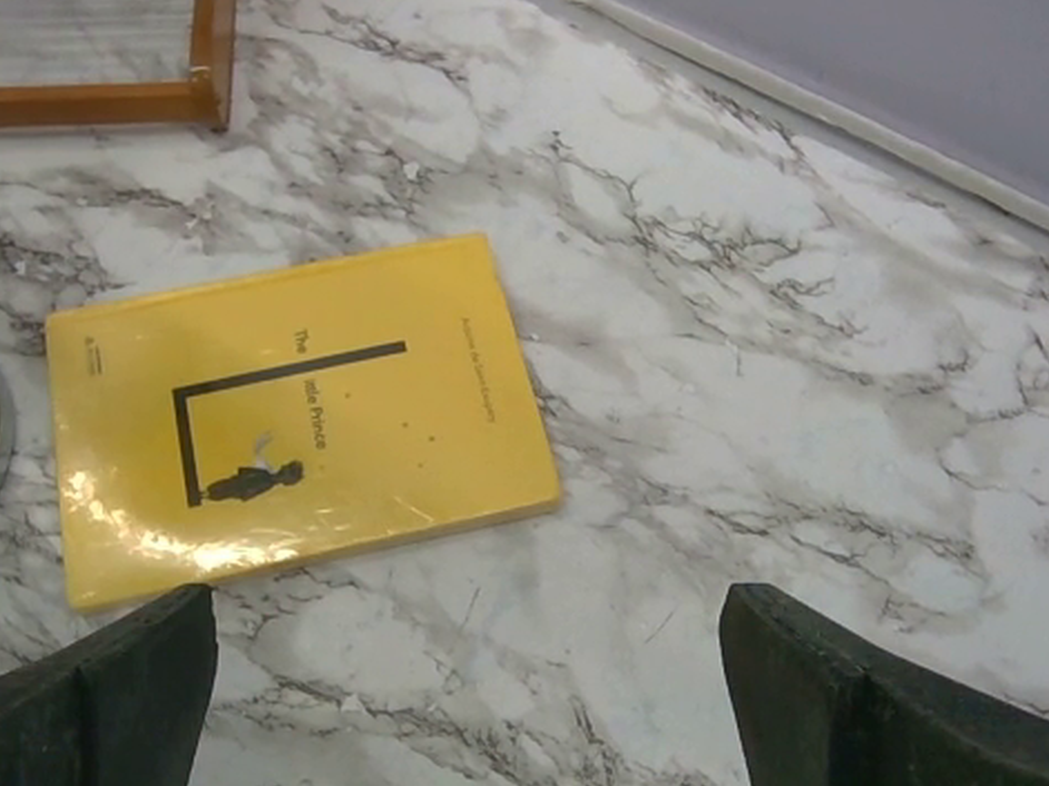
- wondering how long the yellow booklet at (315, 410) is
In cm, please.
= 21.3
